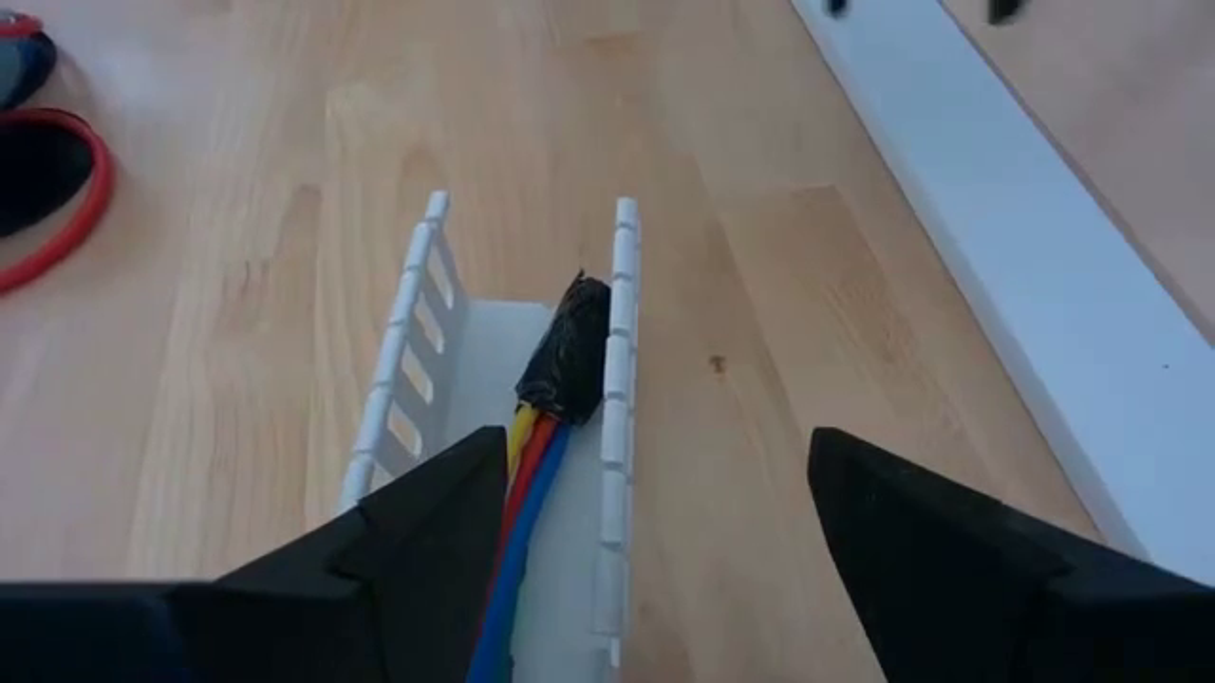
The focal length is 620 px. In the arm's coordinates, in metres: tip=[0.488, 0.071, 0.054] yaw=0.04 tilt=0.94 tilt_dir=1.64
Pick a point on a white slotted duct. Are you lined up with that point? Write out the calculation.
White slotted duct: at (619, 323)
Where the gripper would land if lowered vertically: (663, 535)
Gap right in the image ≈ -0.009 m
Gap up in the image ≈ 0.028 m
Image right, in the arm's axes = (cos(yaw), sin(yaw)) = (cos(0.04), sin(0.04)) = (0.999, 0.040)
Image up, in the arm's axes = (-sin(yaw), cos(yaw)) = (-0.040, 0.999)
Move = gap right · image right + gap up · image up = -0.009 · (0.999, 0.040) + 0.028 · (-0.040, 0.999) = (-0.010, 0.028) m
Target = tip + move = (0.488, 0.071) + (-0.010, 0.028) = (0.478, 0.099) m
Length of the move = √((-0.010)² + 0.028²) = 0.030 m
Lined up (within 0.02 m)? 0.030 ≥ 0.02, so no
